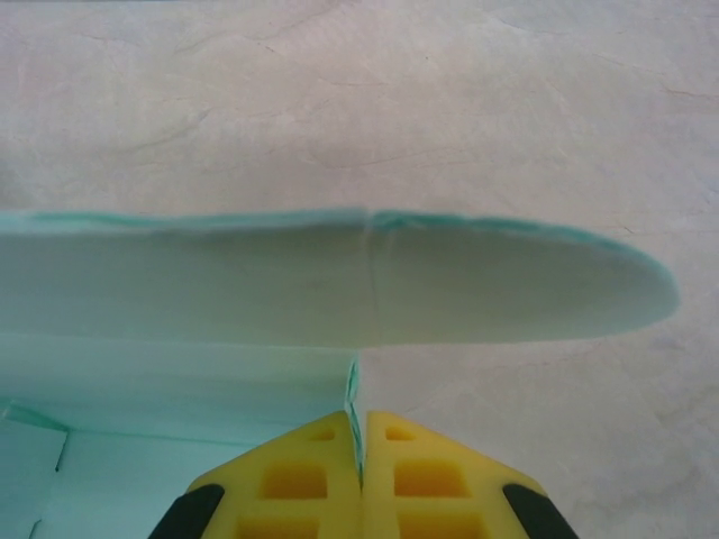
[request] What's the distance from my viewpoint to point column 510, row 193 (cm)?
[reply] 24.2 cm
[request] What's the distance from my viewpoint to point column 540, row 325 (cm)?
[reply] 20.6 cm
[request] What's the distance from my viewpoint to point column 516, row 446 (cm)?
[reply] 18.6 cm
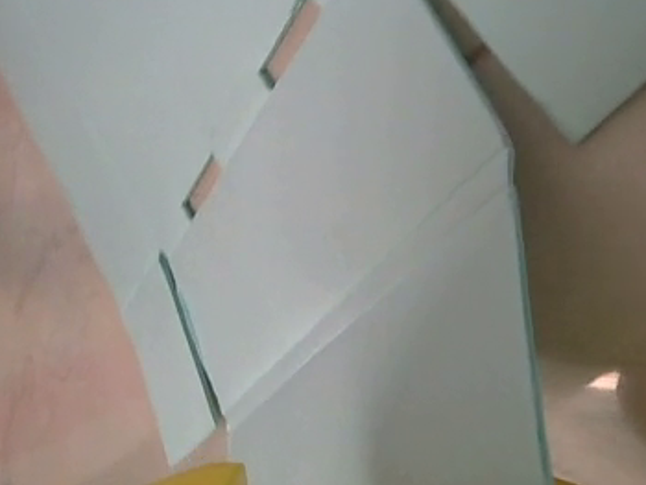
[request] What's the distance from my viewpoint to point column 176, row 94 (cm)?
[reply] 15.7 cm
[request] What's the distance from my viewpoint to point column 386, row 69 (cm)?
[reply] 11.0 cm
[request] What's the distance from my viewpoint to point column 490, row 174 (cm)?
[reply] 10.0 cm
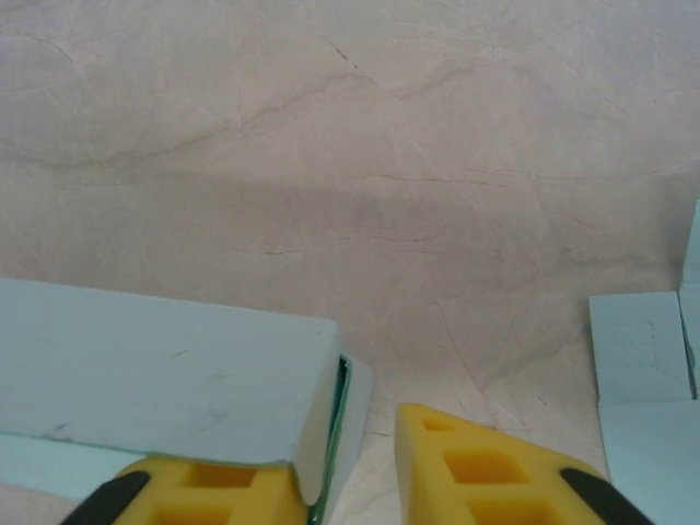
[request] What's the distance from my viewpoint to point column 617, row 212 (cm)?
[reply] 19.6 cm
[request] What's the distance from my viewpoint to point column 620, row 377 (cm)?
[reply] 17.9 cm
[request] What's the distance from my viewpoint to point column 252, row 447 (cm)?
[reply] 7.1 cm
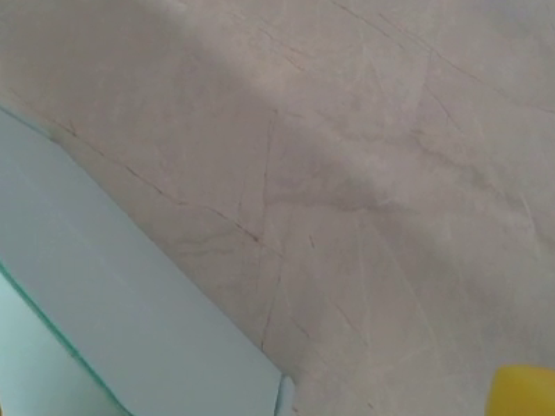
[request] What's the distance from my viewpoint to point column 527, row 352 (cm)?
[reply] 22.6 cm
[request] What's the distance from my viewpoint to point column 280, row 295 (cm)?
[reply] 22.9 cm
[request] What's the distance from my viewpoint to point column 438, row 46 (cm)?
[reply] 25.2 cm
